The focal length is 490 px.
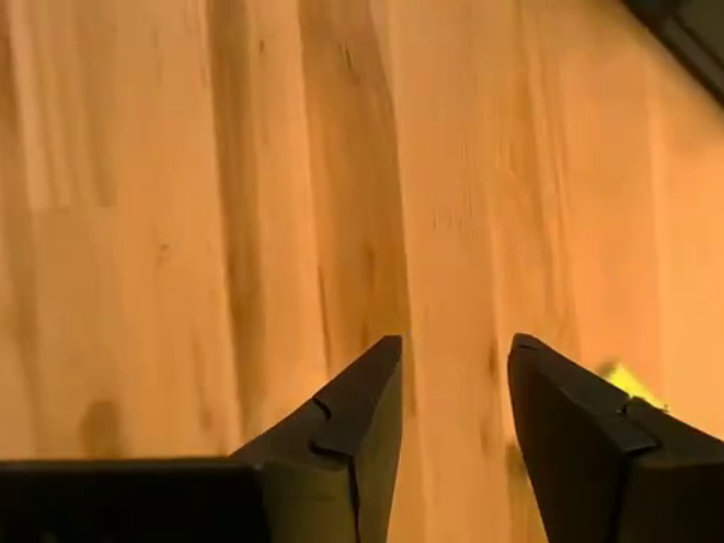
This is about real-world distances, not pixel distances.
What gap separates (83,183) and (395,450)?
21.8cm

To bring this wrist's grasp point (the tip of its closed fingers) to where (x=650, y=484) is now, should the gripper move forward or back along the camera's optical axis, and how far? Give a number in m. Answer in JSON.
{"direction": "back", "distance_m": 0.055}

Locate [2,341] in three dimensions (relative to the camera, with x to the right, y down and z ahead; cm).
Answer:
(-16.6, 3.3, 24.8)

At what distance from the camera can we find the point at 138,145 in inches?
9.66

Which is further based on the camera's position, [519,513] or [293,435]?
[519,513]

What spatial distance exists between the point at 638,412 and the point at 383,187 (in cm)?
19.0

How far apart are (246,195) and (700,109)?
9.41 inches

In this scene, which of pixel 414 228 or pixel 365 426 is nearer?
pixel 365 426

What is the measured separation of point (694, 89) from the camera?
0.241 meters

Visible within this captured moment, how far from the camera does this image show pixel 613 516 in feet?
0.197

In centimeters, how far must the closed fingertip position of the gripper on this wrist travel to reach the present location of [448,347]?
14.2

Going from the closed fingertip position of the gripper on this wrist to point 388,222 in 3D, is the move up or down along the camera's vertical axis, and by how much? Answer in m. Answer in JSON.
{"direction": "up", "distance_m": 0.043}

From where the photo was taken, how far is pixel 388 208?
0.804ft

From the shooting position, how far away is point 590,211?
0.244 meters

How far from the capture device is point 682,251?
9.59 inches

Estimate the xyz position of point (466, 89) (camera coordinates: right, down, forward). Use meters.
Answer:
(0.053, -0.091, 0.243)

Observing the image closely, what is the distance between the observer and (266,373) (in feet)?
0.812

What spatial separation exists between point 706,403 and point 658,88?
17.1cm

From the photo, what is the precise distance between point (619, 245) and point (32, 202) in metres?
0.287

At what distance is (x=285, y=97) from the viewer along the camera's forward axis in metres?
0.244

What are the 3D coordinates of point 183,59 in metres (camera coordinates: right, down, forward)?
(-0.084, -0.101, 0.244)

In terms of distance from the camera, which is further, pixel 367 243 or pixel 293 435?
pixel 367 243

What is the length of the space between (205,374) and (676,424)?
221 millimetres

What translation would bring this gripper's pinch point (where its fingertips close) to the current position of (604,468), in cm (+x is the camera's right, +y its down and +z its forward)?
(0.9, 0.7, -4.5)

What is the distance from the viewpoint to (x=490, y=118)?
24.3 centimetres
